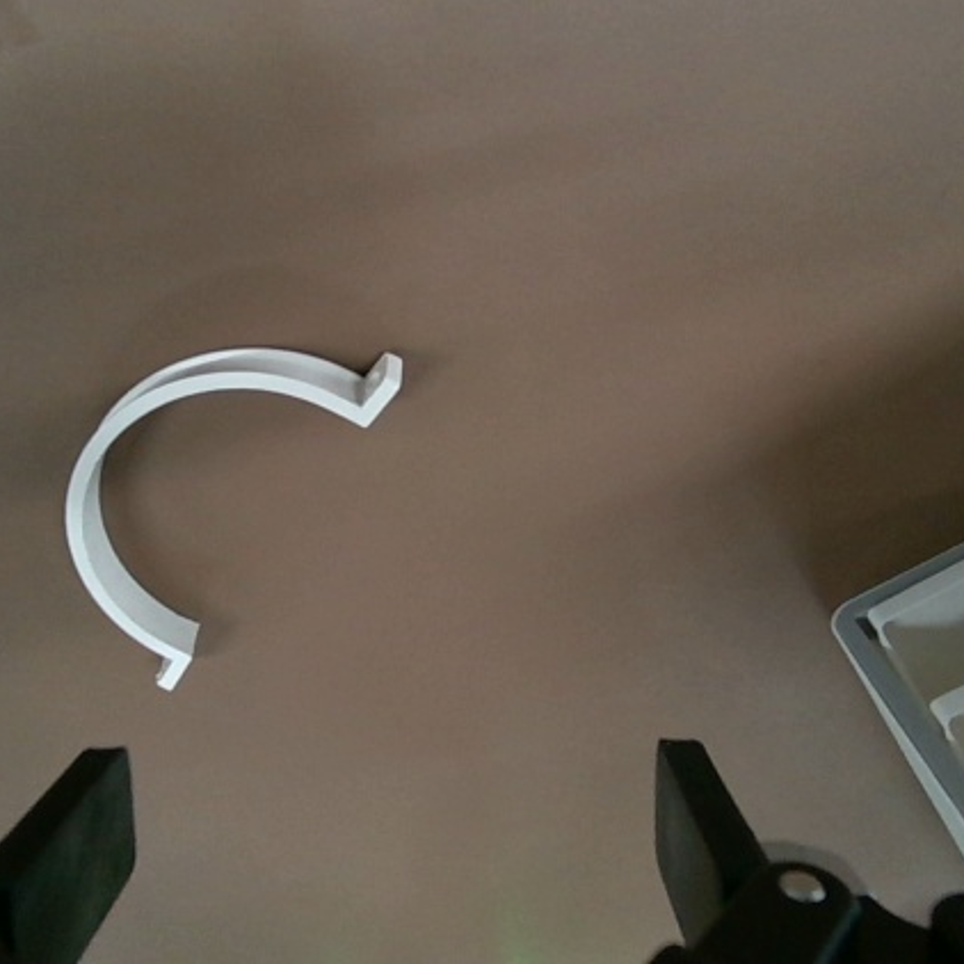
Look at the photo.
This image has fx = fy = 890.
1. Relative to the gripper, where exactly is the white C-shaped clip at pixel (85, 521): left/right, above/below, ahead/behind?
Left by 15.1 cm, then up by 0.1 cm, then forward by 22.0 cm.
